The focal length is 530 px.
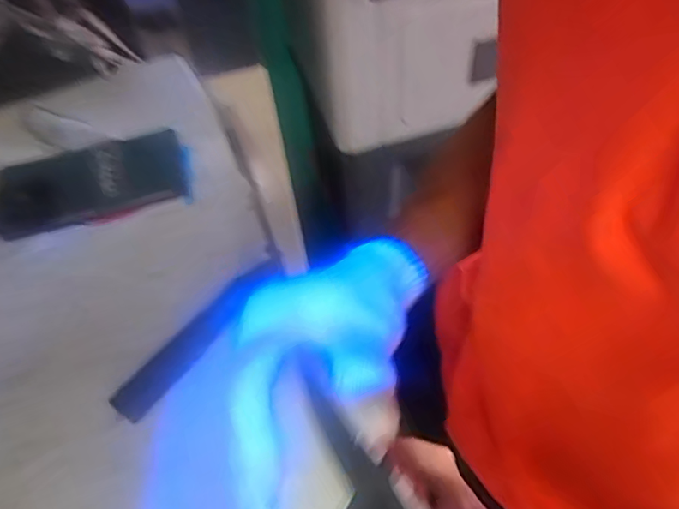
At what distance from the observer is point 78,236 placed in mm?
499

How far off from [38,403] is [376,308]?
0.926 ft

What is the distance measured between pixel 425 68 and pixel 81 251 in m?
0.539

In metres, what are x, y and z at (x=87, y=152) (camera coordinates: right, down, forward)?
(-0.242, -0.100, 0.532)

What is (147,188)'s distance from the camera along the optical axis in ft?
1.701

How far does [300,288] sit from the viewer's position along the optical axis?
1.028ft

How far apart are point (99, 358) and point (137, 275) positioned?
0.247 feet

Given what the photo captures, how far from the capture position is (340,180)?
923 mm

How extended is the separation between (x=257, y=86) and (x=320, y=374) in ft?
1.429

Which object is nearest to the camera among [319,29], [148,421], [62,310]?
[148,421]

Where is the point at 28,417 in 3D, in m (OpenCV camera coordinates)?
(-0.224, 0.117, 0.417)

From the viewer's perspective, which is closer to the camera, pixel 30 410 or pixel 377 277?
pixel 377 277

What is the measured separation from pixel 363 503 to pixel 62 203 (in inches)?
15.88

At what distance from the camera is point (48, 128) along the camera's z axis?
1.735 feet

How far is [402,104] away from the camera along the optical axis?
83.0 cm

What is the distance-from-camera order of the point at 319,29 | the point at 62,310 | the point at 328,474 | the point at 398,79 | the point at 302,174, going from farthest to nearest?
the point at 302,174 → the point at 398,79 → the point at 319,29 → the point at 62,310 → the point at 328,474

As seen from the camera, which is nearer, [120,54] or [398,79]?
[120,54]

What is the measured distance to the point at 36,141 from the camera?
0.530 meters

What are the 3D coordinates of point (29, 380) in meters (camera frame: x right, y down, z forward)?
(-0.234, 0.094, 0.434)

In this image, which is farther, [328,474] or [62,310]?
[62,310]

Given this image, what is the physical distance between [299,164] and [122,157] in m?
0.364

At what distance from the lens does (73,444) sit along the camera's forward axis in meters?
0.403

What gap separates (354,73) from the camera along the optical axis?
0.752m
